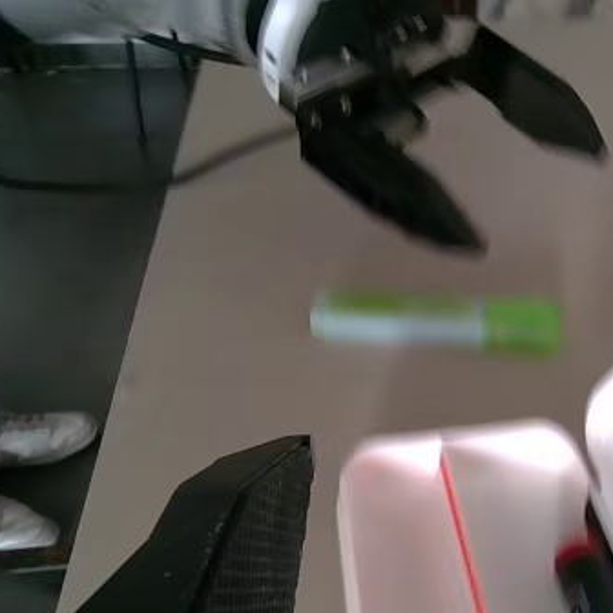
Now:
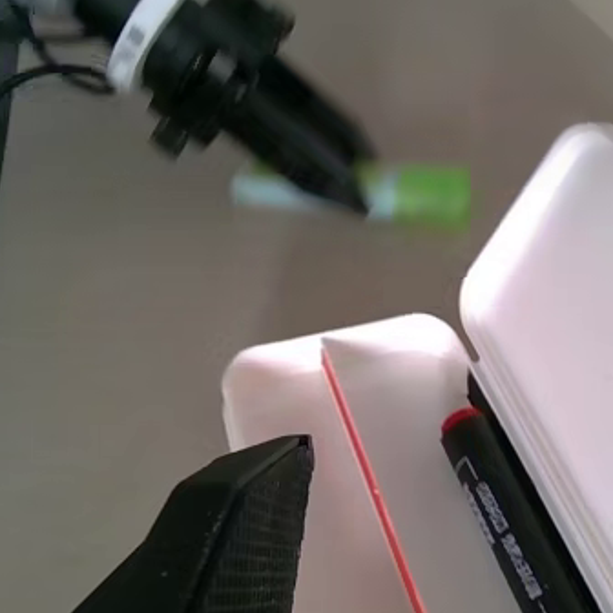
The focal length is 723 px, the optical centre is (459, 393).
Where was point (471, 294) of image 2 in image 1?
[599, 412]
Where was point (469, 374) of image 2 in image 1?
[588, 498]
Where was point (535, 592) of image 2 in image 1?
out of view
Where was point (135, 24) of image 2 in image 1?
moved
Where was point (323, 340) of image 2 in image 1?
[443, 439]
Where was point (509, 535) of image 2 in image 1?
out of view
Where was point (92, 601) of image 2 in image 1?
on the gripper
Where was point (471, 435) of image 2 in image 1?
[588, 569]
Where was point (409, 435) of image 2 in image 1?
[521, 556]
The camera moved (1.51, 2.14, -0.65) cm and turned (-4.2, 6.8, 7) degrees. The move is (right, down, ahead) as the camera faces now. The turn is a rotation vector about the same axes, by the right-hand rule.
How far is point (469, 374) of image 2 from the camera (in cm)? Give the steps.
Match in image 1: (588, 498)
Lens distortion: small
Without the rotation = (588, 498) rotated by (4.2, -6.8, -7) degrees = (509, 432)
Disparity in y = 432 - 374 = 58 px
Pixels from centre = 432 - 393 = 39 px
Depth = (focal length * move down - pixels from centre * move ahead) / disparity = (723 * 2.14 - 39 * (-0.65)) / 58 = (1547.22 - (-25.35)) / 58 = 1572.57 / 58 = 27.1 cm
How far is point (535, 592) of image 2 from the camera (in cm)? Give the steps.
Match in image 1: out of view, so can't triangulate
Depth by eye: about 21.2 cm
